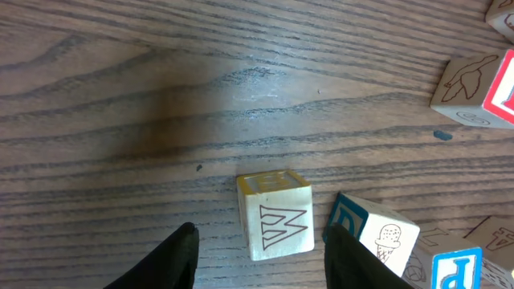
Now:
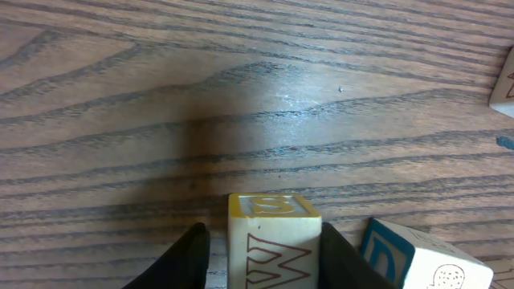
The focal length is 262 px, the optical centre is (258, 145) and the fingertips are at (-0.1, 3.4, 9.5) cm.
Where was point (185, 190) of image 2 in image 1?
[193, 171]
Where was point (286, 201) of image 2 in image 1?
[282, 176]
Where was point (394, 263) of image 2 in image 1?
[354, 224]
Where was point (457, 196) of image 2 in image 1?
[402, 175]
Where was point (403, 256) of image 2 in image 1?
[360, 219]
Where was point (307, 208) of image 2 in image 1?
[299, 180]
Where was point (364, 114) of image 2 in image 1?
[336, 111]
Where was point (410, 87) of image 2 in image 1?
[373, 90]
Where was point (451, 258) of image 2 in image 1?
[392, 220]
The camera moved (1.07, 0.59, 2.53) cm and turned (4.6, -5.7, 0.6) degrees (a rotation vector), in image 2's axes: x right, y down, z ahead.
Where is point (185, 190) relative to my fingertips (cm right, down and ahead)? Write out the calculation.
Match in image 1: (193, 171)
Lens distortion: small
Corrected for the turn = (193, 171) rotated by (-4.6, 5.7, -0.6) degrees = (220, 192)
Parallax in x = 220 - 185 = 35 px
Pixels from centre = 220 - 258 = -38 px
Depth = (focal length · move right - pixels from centre · move ahead) / parallax = (262 · 1.07 - (-38) · 2.53) / 35 = (280.34 - (-96.14)) / 35 = 376.48 / 35 = 10.8 cm
Right of the camera = (x - centre x) · depth / focal length = (185 - 258) · 10.8 / 262 = -3.0 cm
Down from the camera = (y - centre y) · depth / focal length = (190 - 145) · 10.8 / 262 = 1.9 cm
Offset = (right, down, depth) - fingertips = (-3.0, 1.9, 10.8) - (-0.1, 3.4, 9.5) = (-2.9, -1.5, 1.3) cm
Between the fingers? no
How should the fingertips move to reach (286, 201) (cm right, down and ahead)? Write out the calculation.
Match in image 1: (282, 176)
Lens distortion: small, but the shift is too small to rely on once the turn is undone
Depth by eye ≈ 9.7 cm
Right of the camera = (x - centre x) · depth / focal length = (286 - 258) · 9.7 / 262 = 1.0 cm
Down from the camera = (y - centre y) · depth / focal length = (201 - 145) · 9.7 / 262 = 2.1 cm
Offset = (right, down, depth) - fingertips = (1.0, 2.1, 9.7) - (-0.1, 3.4, 9.5) = (1.1, -1.3, 0.2) cm
Between the fingers? maybe
